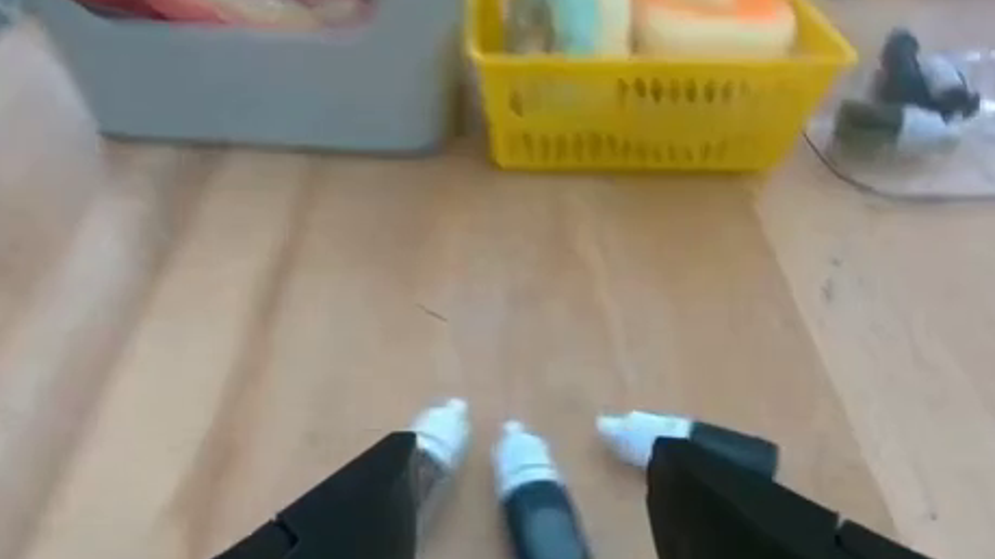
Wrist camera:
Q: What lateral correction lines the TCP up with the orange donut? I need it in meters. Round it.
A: right by 0.09
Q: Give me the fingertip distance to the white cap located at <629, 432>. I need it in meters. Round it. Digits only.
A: 0.10
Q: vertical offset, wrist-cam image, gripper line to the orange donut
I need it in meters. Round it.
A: up by 0.08
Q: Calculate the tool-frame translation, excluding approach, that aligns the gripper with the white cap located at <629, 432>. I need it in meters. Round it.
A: right by 0.04, then down by 0.04
